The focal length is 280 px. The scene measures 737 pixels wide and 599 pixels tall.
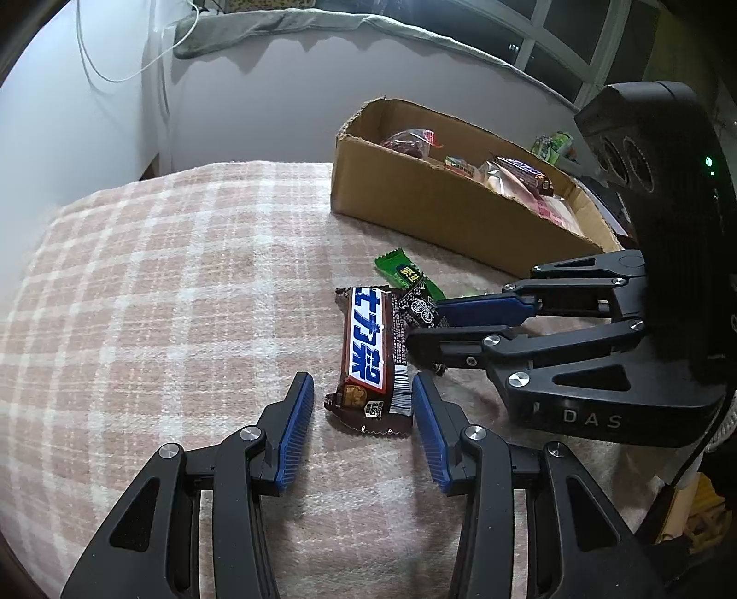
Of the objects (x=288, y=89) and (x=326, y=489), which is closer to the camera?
(x=326, y=489)

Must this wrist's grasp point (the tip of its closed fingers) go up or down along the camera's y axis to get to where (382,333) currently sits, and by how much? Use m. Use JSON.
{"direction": "up", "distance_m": 0.022}

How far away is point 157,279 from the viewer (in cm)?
14.6

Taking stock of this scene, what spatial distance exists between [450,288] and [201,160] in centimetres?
68.5

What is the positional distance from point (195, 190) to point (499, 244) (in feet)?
0.823

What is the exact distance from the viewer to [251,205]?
7.84 inches

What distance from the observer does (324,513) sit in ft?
0.312

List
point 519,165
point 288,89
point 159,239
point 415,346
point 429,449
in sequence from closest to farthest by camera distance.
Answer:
point 429,449
point 415,346
point 159,239
point 519,165
point 288,89

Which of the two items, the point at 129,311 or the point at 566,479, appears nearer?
the point at 566,479

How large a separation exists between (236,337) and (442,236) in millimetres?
155

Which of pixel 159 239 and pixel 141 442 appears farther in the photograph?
pixel 159 239

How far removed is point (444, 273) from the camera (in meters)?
0.194

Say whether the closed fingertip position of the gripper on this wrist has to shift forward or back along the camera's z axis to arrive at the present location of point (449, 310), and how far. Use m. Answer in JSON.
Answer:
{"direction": "forward", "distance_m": 0.024}

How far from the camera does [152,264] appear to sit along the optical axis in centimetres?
15.1

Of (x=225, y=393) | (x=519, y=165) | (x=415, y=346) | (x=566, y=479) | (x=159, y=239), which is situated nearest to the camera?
(x=566, y=479)

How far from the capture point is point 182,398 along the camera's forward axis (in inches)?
4.38

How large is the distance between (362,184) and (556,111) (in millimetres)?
957

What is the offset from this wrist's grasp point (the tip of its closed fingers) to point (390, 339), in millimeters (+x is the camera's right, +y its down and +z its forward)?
(13, -19, 3)

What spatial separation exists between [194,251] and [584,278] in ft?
0.763

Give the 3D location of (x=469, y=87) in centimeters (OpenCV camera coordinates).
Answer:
(28.1, -57.9, 54.4)

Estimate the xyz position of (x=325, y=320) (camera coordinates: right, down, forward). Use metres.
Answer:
(-0.021, 0.007, 0.154)

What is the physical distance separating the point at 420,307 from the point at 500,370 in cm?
6.2

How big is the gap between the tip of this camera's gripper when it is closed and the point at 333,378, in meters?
0.015

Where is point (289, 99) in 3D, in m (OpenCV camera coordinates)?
(-0.167, -0.469, 0.501)

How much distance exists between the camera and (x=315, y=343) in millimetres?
145

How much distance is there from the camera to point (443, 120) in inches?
10.31

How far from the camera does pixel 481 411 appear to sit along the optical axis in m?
0.137
